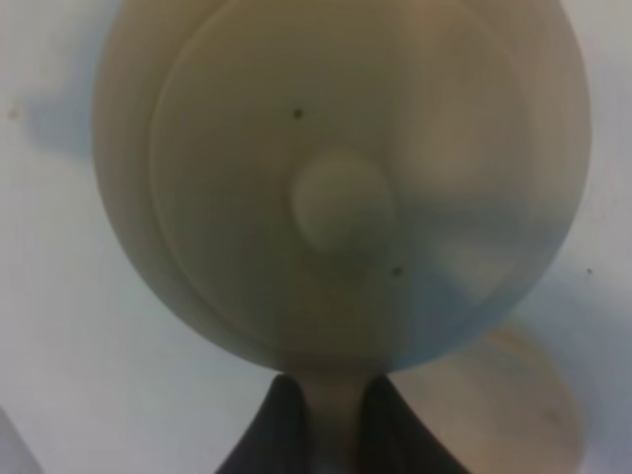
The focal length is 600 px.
- Which one's further back, point (81,318) or point (499,361)?
- Point (81,318).
- How far does point (77,42) lie from the point of view of this shot?
- 24.4 centimeters.
- What depth does the camera see point (142,310) at?
- 29.2 centimeters.
- does point (21,301) sit closer to the lens than point (485,393) does
- No.
- Check: point (127,367) nearer than 20 centimeters to camera?
- No.
